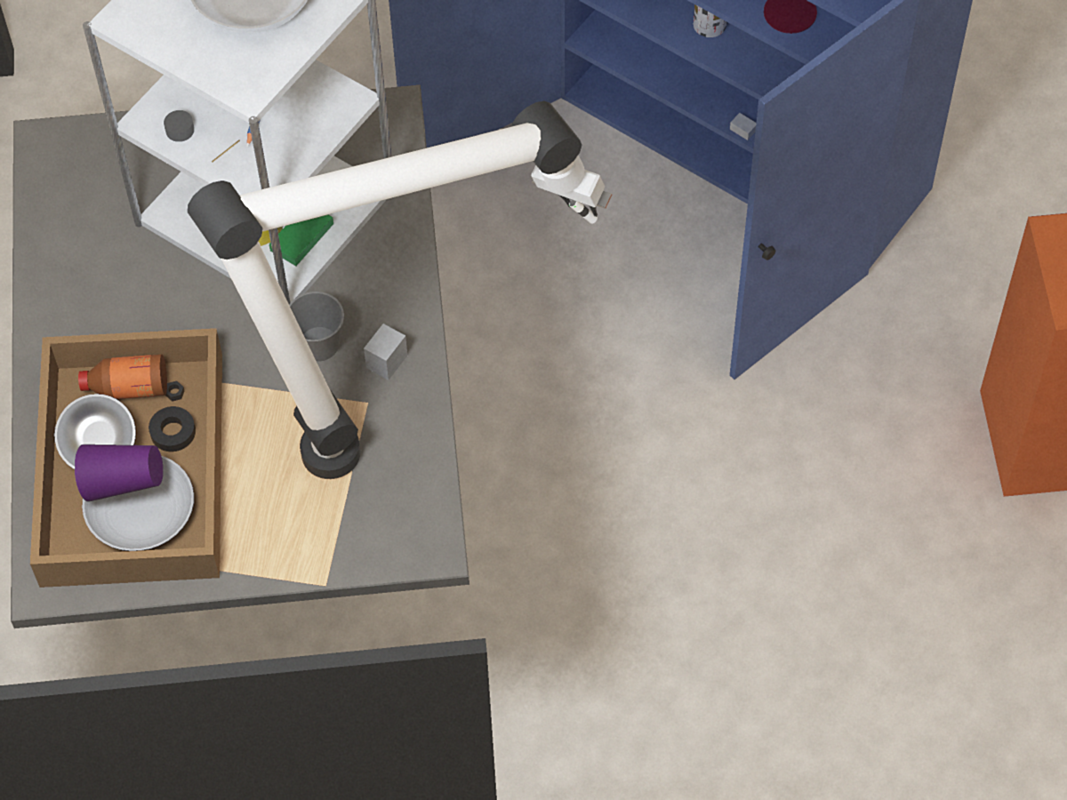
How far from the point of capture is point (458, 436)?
4.750m

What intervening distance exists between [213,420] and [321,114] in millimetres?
485

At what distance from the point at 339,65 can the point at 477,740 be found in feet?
7.140

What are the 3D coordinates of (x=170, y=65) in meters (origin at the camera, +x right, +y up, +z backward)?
(-0.504, 0.465, -3.474)

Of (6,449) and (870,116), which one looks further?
(6,449)

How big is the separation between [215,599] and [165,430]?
29.4 cm

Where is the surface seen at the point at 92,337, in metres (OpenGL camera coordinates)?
(-0.659, 0.094, -3.740)

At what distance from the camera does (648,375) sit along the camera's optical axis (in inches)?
189.46

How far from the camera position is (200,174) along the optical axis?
12.044 feet

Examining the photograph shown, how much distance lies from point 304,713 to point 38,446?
66.8 centimetres

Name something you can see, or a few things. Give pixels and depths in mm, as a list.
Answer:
- bowl (92, 425): 3692 mm
- cup (319, 322): 3820 mm

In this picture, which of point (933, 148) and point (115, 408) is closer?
point (115, 408)

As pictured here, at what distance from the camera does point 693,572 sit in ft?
15.080

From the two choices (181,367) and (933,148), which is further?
(933,148)

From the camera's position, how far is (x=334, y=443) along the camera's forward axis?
3620mm

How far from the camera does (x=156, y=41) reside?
3495 millimetres

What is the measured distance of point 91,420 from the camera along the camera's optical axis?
12.116 ft

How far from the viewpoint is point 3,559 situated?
462.8 cm
